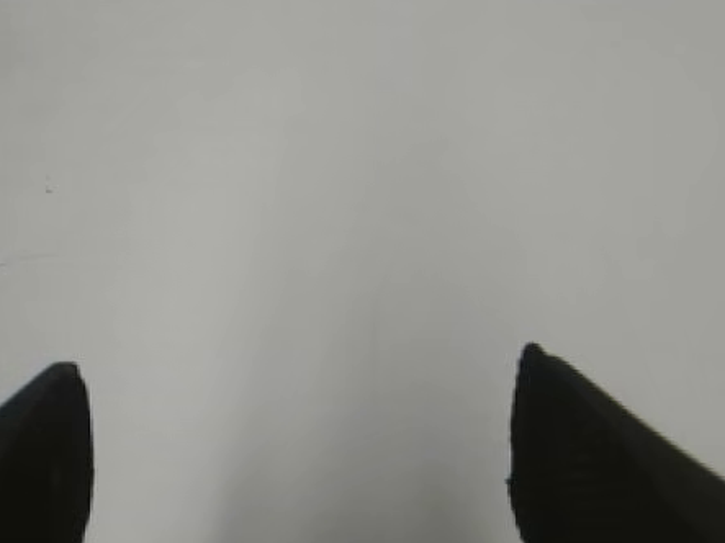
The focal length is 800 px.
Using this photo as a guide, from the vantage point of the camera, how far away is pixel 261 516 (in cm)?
32.5

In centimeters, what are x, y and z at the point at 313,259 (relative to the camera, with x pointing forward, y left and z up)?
(38.3, 2.4, 0.6)

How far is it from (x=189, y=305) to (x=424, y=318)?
0.11 m

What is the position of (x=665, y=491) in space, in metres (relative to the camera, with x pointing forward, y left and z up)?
(0.085, -0.030, -0.022)

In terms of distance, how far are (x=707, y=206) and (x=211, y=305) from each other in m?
0.26

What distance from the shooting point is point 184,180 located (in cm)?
39.4

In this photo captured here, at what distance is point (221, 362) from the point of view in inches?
13.88

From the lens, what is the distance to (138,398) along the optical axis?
1.114ft

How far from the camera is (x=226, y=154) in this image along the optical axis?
40.5 cm

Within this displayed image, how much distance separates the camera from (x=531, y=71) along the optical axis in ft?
1.51

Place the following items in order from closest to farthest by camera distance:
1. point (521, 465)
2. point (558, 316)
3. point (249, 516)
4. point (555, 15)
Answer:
point (521, 465)
point (249, 516)
point (558, 316)
point (555, 15)

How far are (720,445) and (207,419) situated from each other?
223 mm

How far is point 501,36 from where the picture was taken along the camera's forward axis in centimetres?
47.1

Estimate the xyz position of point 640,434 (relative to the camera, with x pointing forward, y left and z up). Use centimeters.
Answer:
(9.8, -3.2, -1.9)

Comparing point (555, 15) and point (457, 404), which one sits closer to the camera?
point (457, 404)

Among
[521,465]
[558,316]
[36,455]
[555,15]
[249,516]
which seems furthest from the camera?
[555,15]

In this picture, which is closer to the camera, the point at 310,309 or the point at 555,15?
the point at 310,309

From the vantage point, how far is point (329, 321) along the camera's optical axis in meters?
0.37

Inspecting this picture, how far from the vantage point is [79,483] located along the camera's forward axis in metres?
0.11

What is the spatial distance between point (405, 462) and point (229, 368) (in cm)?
8.5

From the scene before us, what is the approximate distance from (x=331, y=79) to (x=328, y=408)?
187mm

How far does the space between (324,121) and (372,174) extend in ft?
0.13

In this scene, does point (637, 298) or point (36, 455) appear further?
point (637, 298)
